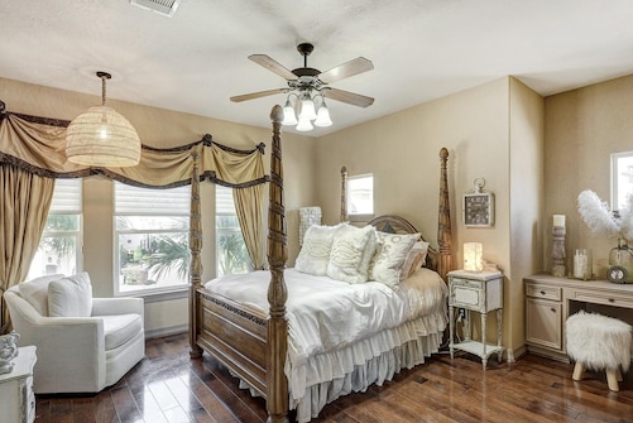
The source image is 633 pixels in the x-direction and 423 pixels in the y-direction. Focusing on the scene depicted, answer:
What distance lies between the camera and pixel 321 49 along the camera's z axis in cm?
287

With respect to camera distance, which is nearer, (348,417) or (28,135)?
(348,417)

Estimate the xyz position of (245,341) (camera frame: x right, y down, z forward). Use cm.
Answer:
(-55, 103, 268)

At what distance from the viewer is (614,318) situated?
322 centimetres

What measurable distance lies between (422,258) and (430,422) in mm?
1655

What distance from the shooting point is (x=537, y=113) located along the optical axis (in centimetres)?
387

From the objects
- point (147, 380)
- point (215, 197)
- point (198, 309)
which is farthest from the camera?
point (215, 197)

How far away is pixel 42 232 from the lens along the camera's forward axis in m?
3.52

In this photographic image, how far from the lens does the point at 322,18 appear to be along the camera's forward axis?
2443 mm

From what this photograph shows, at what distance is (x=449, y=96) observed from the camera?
12.9ft

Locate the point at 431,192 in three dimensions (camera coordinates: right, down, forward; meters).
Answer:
(1.36, -0.22, 4.13)

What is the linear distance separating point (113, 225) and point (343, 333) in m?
3.01

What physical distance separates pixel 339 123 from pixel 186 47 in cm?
258

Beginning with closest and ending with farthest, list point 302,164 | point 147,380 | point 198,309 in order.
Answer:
point 147,380 < point 198,309 < point 302,164

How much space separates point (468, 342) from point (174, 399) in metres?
2.82

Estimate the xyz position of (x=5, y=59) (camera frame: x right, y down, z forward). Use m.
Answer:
(-2.70, -1.31, 3.05)

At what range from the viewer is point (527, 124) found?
12.1 feet

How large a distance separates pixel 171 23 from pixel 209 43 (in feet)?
1.09

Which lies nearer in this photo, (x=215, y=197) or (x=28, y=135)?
(x=28, y=135)

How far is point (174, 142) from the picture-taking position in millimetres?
4415

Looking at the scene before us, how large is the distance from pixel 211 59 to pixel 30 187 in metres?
2.27

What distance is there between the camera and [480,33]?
267cm
